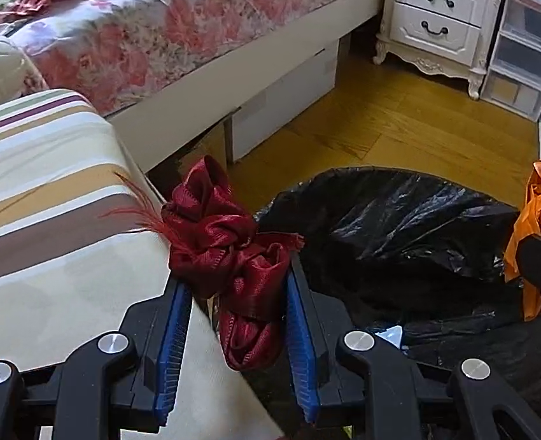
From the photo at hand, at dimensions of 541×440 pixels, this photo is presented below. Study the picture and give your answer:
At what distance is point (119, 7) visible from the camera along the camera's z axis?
534 millimetres

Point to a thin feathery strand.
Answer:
(153, 218)

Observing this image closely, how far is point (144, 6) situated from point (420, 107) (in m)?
1.227

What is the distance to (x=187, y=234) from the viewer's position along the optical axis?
117 millimetres

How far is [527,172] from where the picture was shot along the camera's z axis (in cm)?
121.1

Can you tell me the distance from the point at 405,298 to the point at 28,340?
30.9 cm

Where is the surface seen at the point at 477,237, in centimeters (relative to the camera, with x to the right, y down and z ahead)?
(17.7, 2.0, 30.0)

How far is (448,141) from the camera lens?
132.3cm

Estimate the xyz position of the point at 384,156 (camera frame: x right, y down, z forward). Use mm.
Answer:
(377, -200, 1241)

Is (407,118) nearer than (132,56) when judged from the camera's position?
No

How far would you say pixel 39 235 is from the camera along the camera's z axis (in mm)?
180

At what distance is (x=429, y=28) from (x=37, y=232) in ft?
5.621

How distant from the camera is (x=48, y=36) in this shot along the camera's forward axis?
1.498 ft

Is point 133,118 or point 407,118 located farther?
point 407,118

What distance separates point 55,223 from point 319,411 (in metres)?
0.175

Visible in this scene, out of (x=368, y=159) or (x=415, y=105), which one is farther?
(x=415, y=105)

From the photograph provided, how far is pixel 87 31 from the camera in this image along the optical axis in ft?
1.639

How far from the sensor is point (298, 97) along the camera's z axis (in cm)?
129.9
